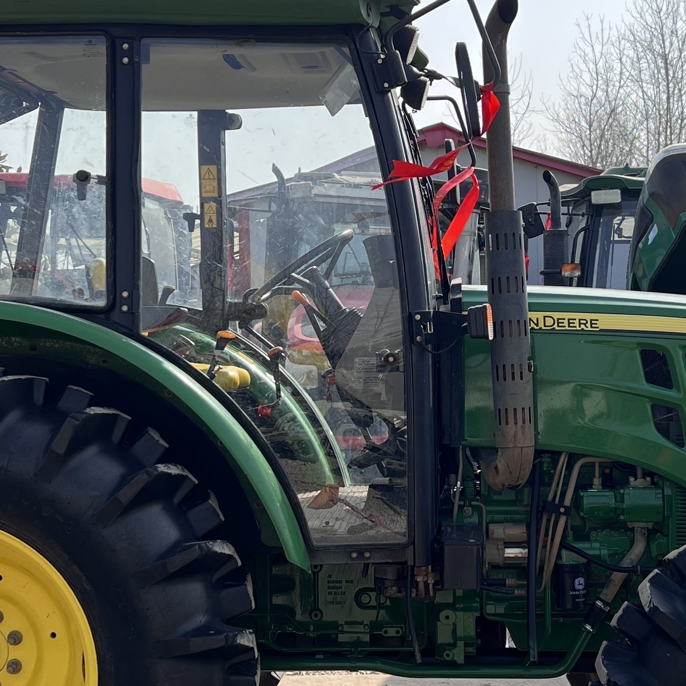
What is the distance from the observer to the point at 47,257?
9.90 feet

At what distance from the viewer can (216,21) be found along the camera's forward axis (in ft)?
9.64

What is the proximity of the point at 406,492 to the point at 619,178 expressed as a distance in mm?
7171

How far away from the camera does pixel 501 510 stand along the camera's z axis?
3152 millimetres

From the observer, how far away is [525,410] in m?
2.88

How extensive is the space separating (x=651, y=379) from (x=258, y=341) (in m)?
1.03

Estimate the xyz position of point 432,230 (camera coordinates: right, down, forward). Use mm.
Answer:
(232, -289, 3077)

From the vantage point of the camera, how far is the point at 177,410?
2989 mm

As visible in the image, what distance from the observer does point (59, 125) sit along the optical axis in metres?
3.07

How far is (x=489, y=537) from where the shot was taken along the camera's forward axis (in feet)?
10.3

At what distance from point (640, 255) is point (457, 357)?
13.2 feet

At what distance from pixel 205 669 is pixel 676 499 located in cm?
131

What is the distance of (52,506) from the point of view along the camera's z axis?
2666 millimetres

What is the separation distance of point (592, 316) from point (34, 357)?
1.42 metres

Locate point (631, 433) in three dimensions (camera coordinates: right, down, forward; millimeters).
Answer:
(748, 235, 3092)

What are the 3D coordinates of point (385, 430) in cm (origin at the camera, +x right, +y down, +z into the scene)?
(11, 22, 302)

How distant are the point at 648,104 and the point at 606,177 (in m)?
15.6

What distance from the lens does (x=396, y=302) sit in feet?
9.84
